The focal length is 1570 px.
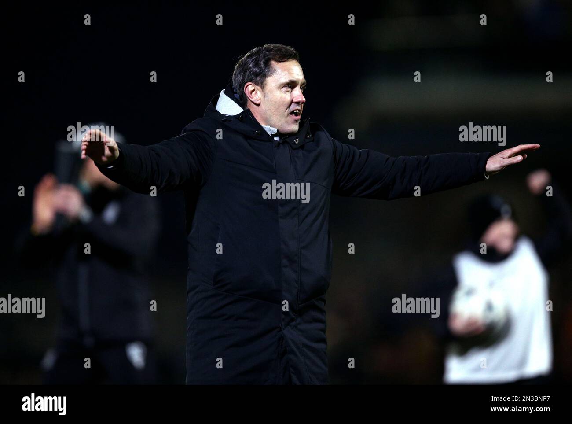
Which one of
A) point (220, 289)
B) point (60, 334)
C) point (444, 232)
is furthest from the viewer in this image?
point (444, 232)

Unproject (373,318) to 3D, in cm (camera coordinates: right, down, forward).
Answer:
(52, 64, 940)

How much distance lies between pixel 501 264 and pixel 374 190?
10.2ft

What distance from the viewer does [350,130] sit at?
10.0m

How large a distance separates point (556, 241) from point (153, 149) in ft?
14.2

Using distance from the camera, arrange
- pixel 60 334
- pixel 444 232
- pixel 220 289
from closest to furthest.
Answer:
pixel 220 289 → pixel 60 334 → pixel 444 232

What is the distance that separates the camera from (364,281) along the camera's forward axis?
32.2ft

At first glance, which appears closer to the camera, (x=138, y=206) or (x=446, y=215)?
(x=138, y=206)

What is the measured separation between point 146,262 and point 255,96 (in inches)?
122

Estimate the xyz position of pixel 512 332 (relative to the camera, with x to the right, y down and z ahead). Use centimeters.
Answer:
(115, 61, 798)

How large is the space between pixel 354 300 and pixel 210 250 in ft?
16.2

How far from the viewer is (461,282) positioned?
809cm

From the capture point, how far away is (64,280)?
25.4 ft

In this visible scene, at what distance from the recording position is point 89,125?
863 centimetres

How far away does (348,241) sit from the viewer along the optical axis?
10.2 meters

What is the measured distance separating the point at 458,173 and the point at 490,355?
2746mm

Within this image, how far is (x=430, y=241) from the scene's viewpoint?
33.4 feet

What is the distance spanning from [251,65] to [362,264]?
4.90 meters

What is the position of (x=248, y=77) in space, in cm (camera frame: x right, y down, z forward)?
(-12, -44, 521)

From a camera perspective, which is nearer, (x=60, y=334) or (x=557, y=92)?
(x=60, y=334)

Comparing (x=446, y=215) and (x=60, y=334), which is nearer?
(x=60, y=334)

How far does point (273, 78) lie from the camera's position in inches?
202

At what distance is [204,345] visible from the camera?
477 cm
